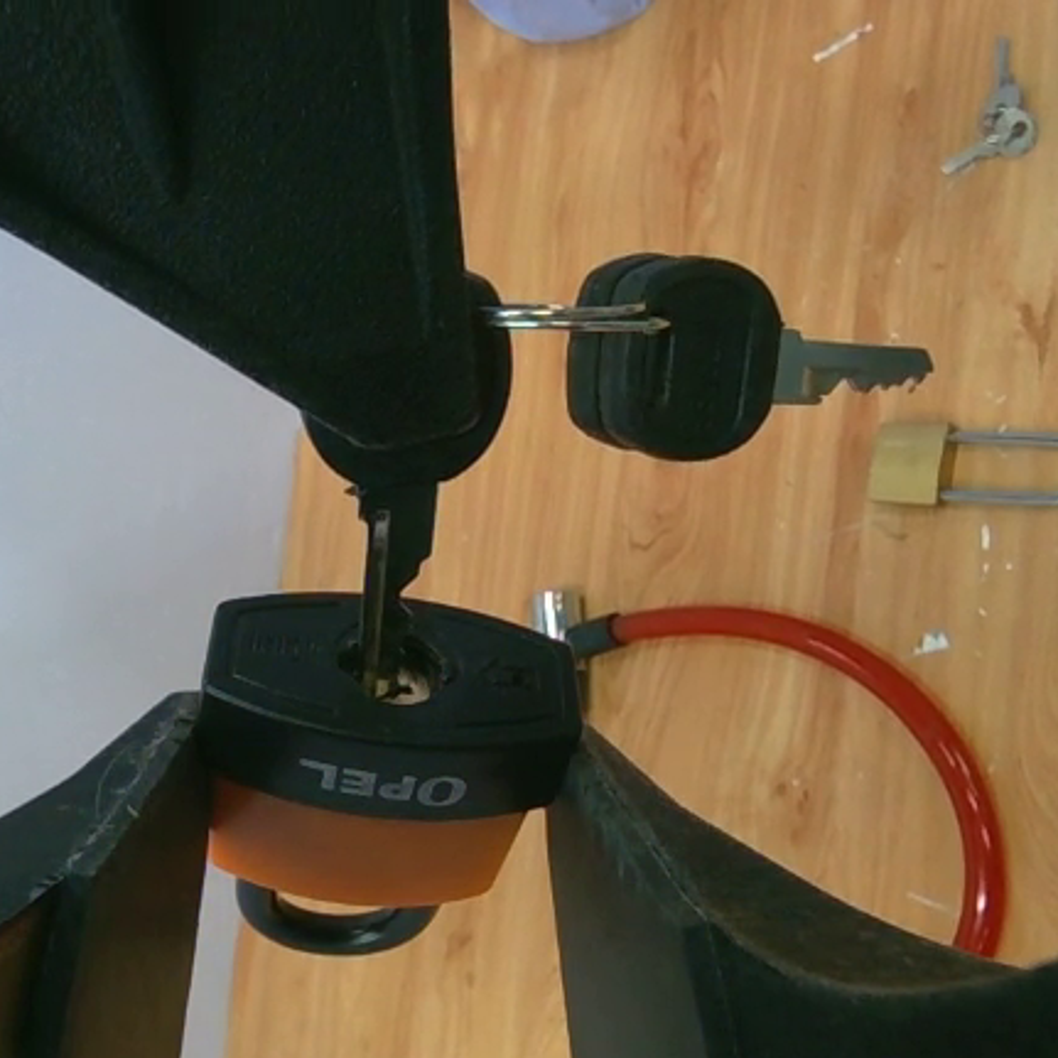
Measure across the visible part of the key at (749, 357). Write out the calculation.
Actual size ≈ 1.8 cm
Edges: (726, 453), (767, 289)
Size in the image = √((767 - 726)² + (453 - 289)²) = 169 px
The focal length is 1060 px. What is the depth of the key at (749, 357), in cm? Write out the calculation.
Depth = focal length × actual size / size in the image = 1060 × 1.8 / 169 = 11.3 cm
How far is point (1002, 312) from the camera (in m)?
0.375
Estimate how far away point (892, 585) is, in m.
0.399
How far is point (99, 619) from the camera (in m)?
0.702
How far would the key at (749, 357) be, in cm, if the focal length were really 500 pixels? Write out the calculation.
Depth = focal length × actual size / size in the image = 500 × 1.8 / 169 = 5.3 cm
